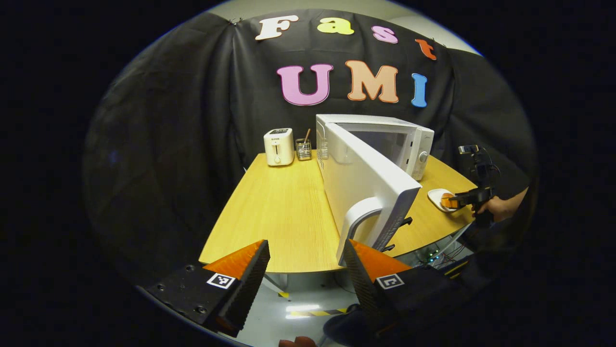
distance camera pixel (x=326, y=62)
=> approx. 23.9 in
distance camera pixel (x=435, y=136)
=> approx. 31.3 in
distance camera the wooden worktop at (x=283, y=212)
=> approx. 16.6 in
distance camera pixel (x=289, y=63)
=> approx. 24.4 in
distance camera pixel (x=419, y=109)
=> approx. 28.2 in
